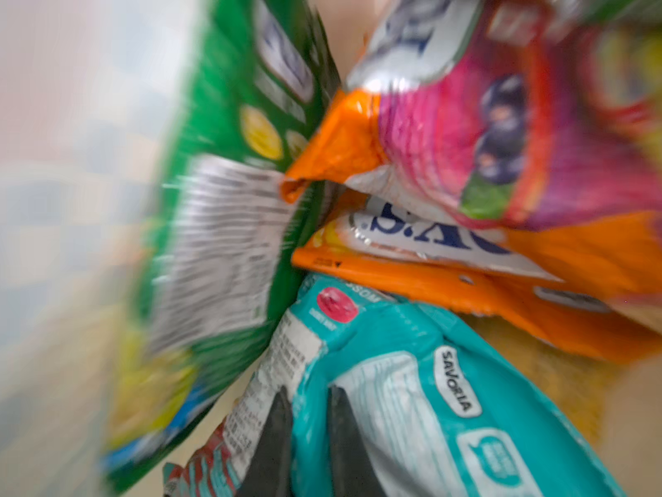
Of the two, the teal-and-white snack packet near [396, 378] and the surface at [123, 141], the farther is the teal-and-white snack packet near [396, 378].
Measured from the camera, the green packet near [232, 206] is 0.077 m away.
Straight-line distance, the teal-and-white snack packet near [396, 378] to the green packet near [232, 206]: 0.068 m.
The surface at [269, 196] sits 0.087 m from the camera.
